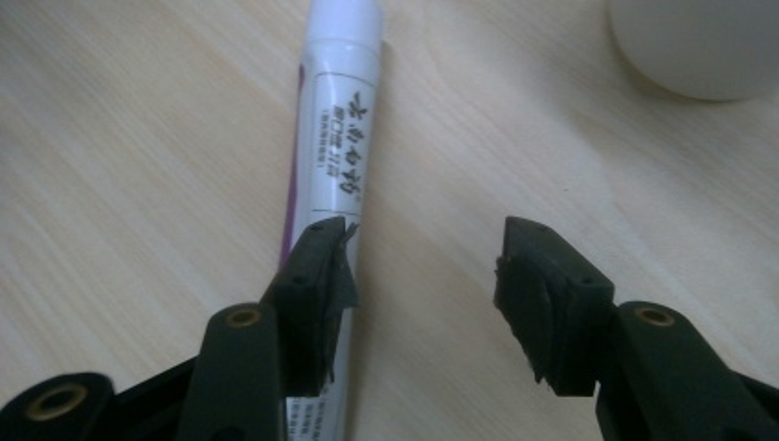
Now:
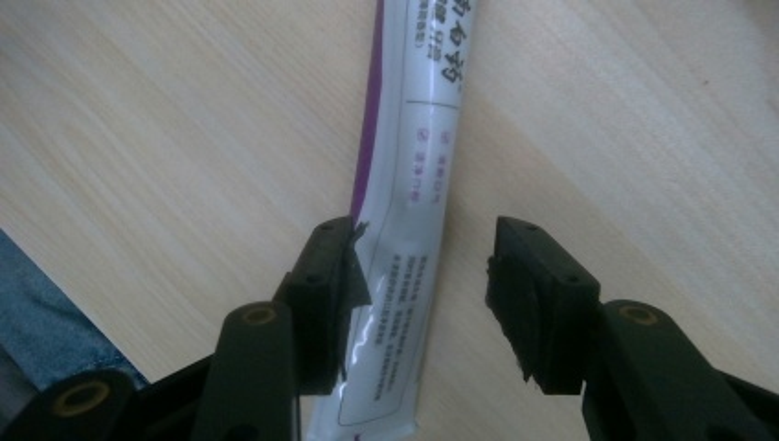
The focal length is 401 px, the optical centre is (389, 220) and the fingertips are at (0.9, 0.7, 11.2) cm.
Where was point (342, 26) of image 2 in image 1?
[271, 149]
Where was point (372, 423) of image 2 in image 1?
out of view
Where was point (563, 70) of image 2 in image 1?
[453, 182]
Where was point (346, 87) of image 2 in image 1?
[272, 198]
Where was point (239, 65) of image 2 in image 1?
[181, 181]
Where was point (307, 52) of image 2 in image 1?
[240, 170]
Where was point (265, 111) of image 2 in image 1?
[201, 220]
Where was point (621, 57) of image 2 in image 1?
[497, 171]
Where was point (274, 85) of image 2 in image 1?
[210, 198]
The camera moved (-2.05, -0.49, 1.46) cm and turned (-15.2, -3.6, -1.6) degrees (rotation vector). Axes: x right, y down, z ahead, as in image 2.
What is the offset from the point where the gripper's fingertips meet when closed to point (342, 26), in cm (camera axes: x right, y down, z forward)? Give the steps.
Same point in image 1: (271, 149)
Lens distortion: small
Without the rotation = (271, 149) rotated by (15.2, 3.6, 1.6) degrees = (293, 30)
Disparity in x = 293 - 342 = -49 px
Pixels from centre = 293 - 389 = -96 px
Depth = (focal length × move right - pixels from centre × move ahead) / disparity = (401 × (-2.05) - (-96) × 1.46) / (-49) = (-822.05 - (-140.16)) / (-49) = -681.89 / (-49) = 13.9 cm
Right of the camera = (x - centre x) × depth / focal length = (342 - 389) × 13.9 / 401 = -1.6 cm
Down from the camera = (y - centre y) × depth / focal length = (26 - 220) × 13.9 / 401 = -6.7 cm
From the fingertips = (right, down, depth) - fingertips = (-1.6, -6.7, 13.9) - (0.9, 0.7, 11.2) = (-2.5, -7.4, 2.7) cm
Between the fingers? no
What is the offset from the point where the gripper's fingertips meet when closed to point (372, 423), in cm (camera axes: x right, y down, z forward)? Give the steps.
Same point in image 1: out of view, so can't triangulate
Depth by eye ≈ 13.3 cm
Right of the camera = (x - centre x) × depth / focal length = (372 - 389) × 13.3 / 401 = -0.6 cm
Down from the camera = (y - centre y) × depth / focal length = (423 - 220) × 13.3 / 401 = 6.7 cm
From the fingertips = (right, down, depth) - fingertips = (-0.6, 6.7, 13.3) - (0.9, 0.7, 11.2) = (-1.5, 6.0, 2.1) cm
Between the fingers? no
